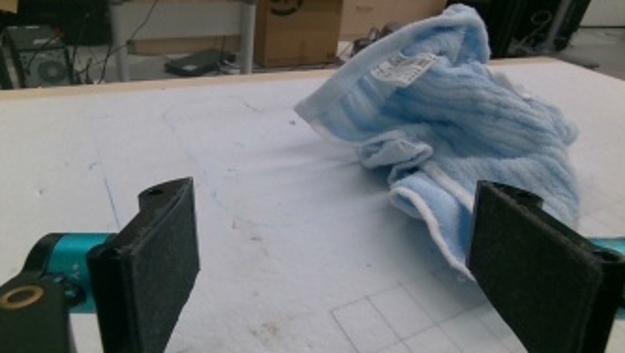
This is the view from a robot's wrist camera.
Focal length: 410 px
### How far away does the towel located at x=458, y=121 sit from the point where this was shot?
9.7 inches from the camera.

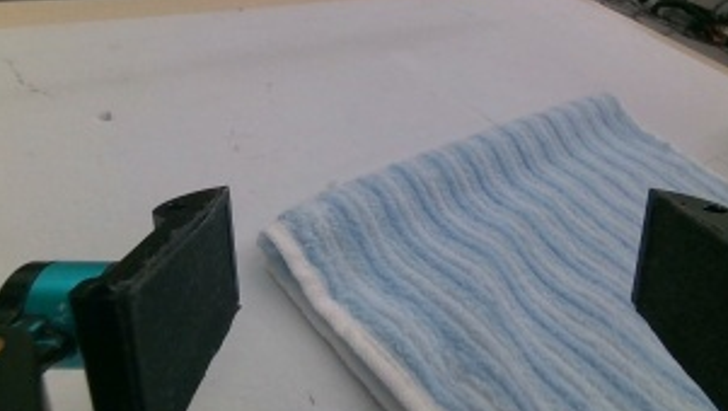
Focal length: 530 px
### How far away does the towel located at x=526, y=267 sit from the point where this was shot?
8.5 inches from the camera.

